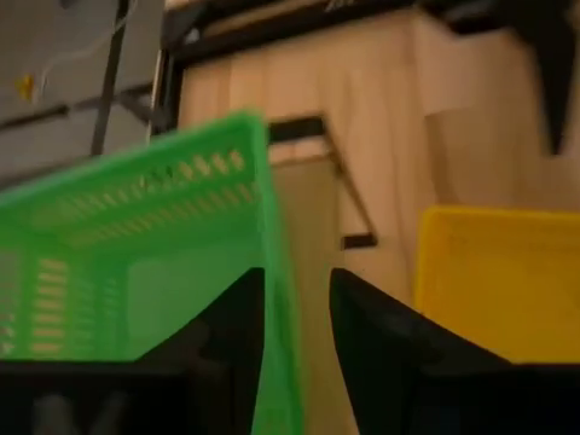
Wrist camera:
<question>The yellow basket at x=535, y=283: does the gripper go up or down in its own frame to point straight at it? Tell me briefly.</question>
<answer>You'd move down.</answer>
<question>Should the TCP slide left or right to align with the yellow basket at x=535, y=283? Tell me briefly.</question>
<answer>Should be right.</answer>
